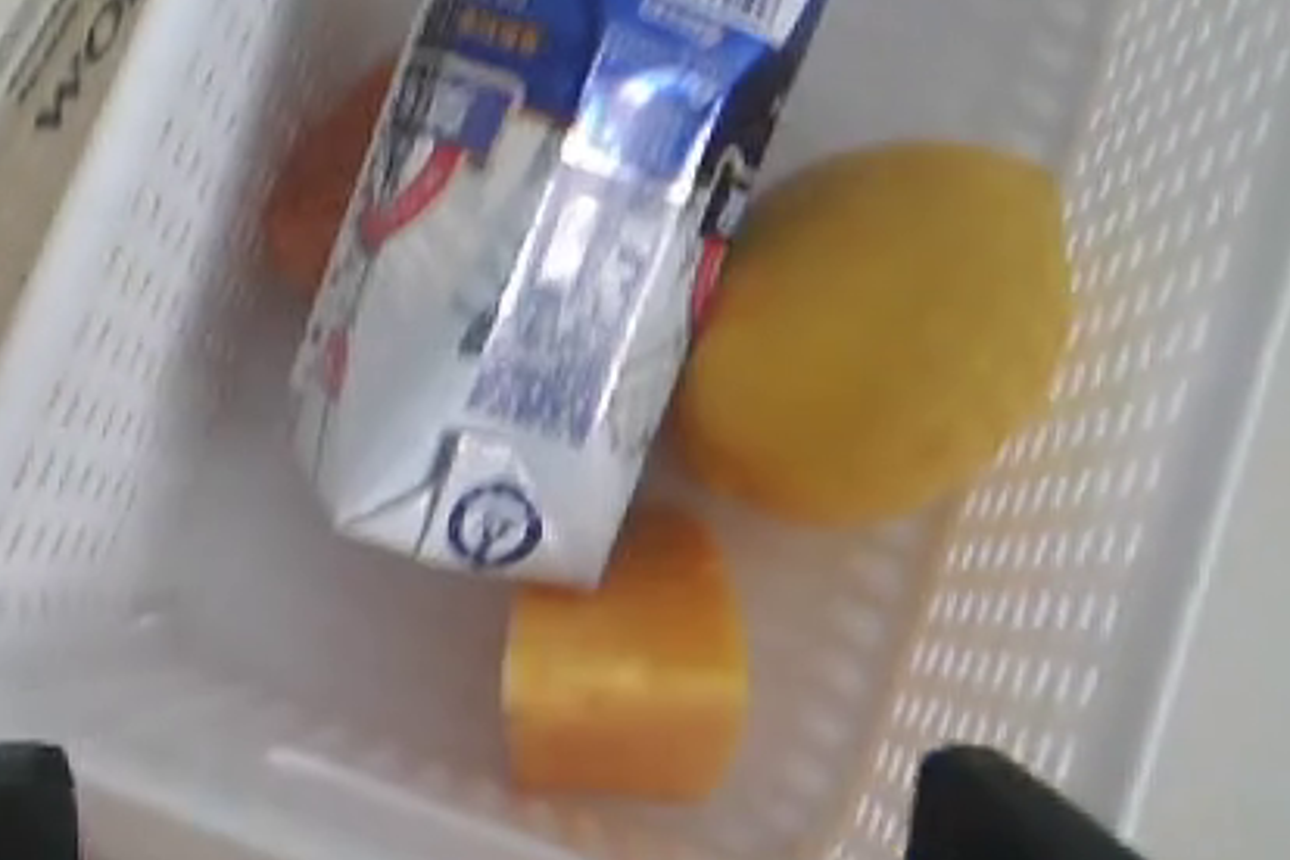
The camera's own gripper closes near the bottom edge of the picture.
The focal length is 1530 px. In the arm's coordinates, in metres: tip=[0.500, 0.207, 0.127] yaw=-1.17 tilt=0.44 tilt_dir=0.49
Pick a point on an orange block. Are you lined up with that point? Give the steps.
Orange block: at (621, 659)
Where the gripper would land: (512, 723)
Gap right in the picture ≈ 0.016 m
Gap up in the picture ≈ 0.009 m
Picture right, in the arm's axes = (cos(yaw), sin(yaw)) = (cos(-1.17), sin(-1.17)) = (0.390, -0.921)
Picture up, in the arm's axes = (-sin(yaw), cos(yaw)) = (0.921, 0.390)
Move = gap right × picture right + gap up × picture up = 0.016 × (0.390, -0.921) + 0.009 × (0.921, 0.390) = (0.015, -0.011) m
Target = tip + move = (0.500, 0.207) + (0.015, -0.011) = (0.515, 0.196) m
Length of the move = √(0.015² + (-0.011)²) = 0.019 m
Lined up (within 0.02 m)? 0.019 < 0.02, so yes
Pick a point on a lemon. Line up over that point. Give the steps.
Lemon: at (874, 331)
Where the gripper would land: (512, 723)
Gap right in the picture ≈ 0.052 m
Gap up in the picture ≈ 0.056 m
Picture right, in the arm's axes = (cos(yaw), sin(yaw)) = (cos(-1.17), sin(-1.17)) = (0.390, -0.921)
Picture up, in the arm's axes = (-sin(yaw), cos(yaw)) = (0.921, 0.390)
Move = gap right × picture right + gap up × picture up = 0.052 × (0.390, -0.921) + 0.056 × (0.921, 0.390) = (0.072, -0.026) m
Target = tip + move = (0.500, 0.207) + (0.072, -0.026) = (0.572, 0.181) m
Length of the move = √(0.072² + (-0.026)²) = 0.077 m
Lined up before the move (within 0.02 m)? 0.077 ≥ 0.02, so no
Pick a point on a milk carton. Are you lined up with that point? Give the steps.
Milk carton: at (559, 210)
Where the gripper would land: (512, 723)
Gap right in the picture ≈ 0.006 m
Gap up in the picture ≈ 0.070 m
Picture right, in the arm's axes = (cos(yaw), sin(yaw)) = (cos(-1.17), sin(-1.17)) = (0.390, -0.921)
Picture up, in the arm's axes = (-sin(yaw), cos(yaw)) = (0.921, 0.390)
Move = gap right × picture right + gap up × picture up = 0.006 × (0.390, -0.921) + 0.070 × (0.921, 0.390) = (0.067, 0.022) m
Target = tip + move = (0.500, 0.207) + (0.067, 0.022) = (0.567, 0.229) m
Length of the move = √(0.067² + 0.022²) = 0.071 m
Lined up (within 0.02 m)? 0.071 ≥ 0.02, so no
